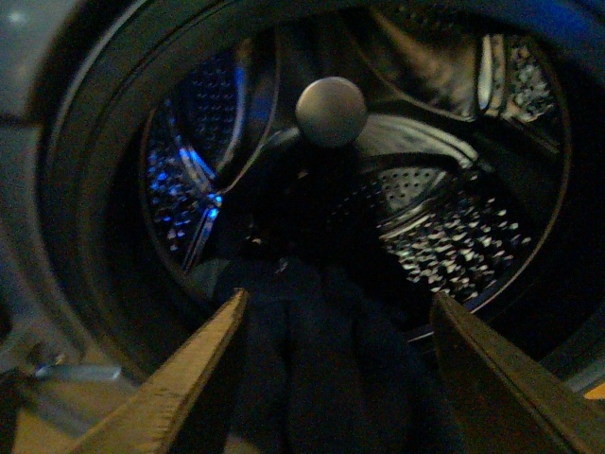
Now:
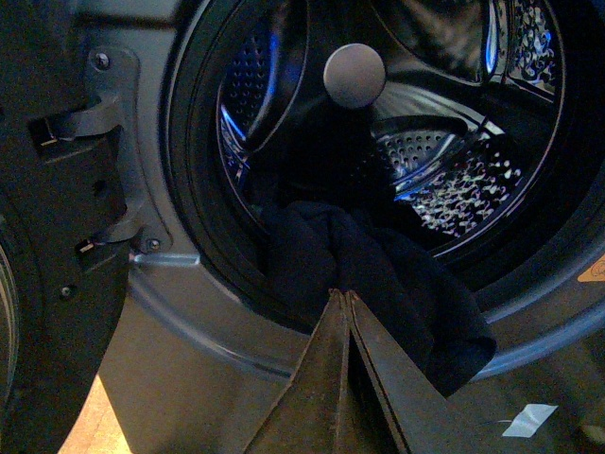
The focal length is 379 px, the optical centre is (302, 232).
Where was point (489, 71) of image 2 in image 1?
[483, 105]
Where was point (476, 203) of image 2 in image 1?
[469, 256]
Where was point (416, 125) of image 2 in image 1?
[402, 162]
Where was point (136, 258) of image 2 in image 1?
[39, 373]
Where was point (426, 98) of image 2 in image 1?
[416, 131]
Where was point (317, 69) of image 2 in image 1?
[289, 104]
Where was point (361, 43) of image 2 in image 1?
[338, 77]
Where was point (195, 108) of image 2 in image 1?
[82, 212]
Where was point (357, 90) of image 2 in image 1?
[336, 126]
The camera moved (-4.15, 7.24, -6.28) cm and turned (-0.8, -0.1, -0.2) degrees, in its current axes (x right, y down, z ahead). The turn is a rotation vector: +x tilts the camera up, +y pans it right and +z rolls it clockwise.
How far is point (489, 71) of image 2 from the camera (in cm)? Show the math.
Same point in image 1: (483, 105)
Lens distortion: small
With the camera's turn undone = (483, 105) rotated by (0.8, 0.1, 0.2) degrees = (485, 100)
Parallax in y = 100 - 71 = 29 px
Pixels from centre = 100 - 232 = -132 px
Depth = (focal length · move down - pixels from centre · move ahead) / parallax = (379 · 7.24 - (-132) · (-6.28)) / 29 = (2743.96 - 828.96) / 29 = 1915 / 29 = 66.0 cm
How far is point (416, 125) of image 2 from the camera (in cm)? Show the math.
Same point in image 1: (402, 162)
Lens distortion: small
With the camera's turn undone = (402, 162) rotated by (0.8, 0.1, 0.2) degrees = (403, 157)
Parallax in y = 157 - 125 = 32 px
Pixels from centre = 157 - 232 = -75 px
Depth = (focal length · move down - pixels from centre · move ahead) / parallax = (379 · 7.24 - (-75) · (-6.28)) / 32 = (2743.96 - 471) / 32 = 2272.96 / 32 = 71.0 cm
